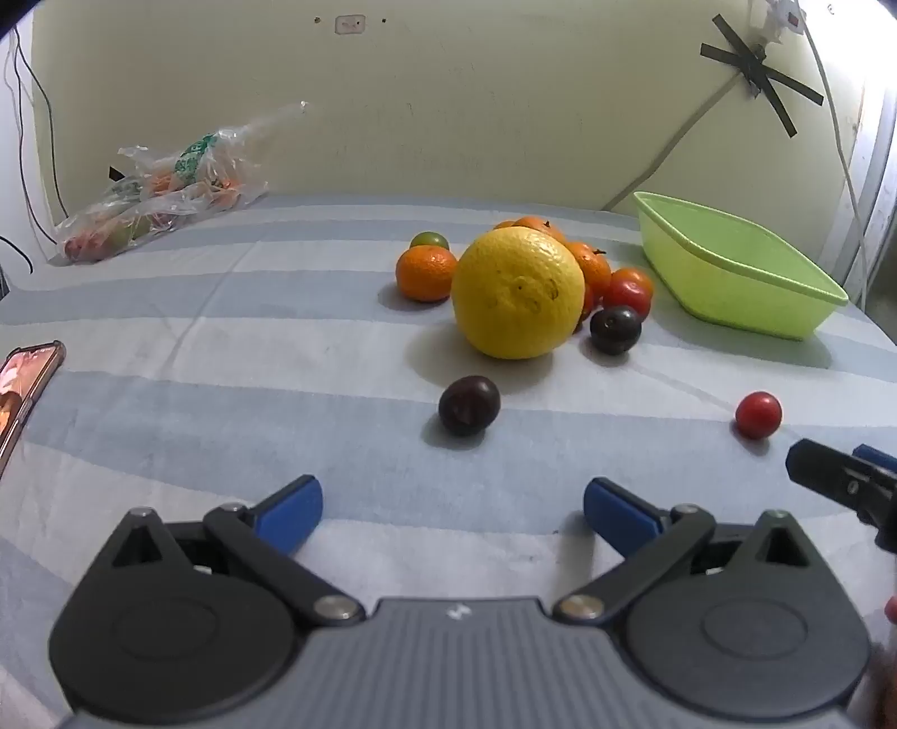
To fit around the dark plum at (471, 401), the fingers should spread 3 centimeters.
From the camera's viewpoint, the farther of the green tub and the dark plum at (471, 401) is the green tub.
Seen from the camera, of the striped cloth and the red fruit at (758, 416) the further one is the striped cloth.
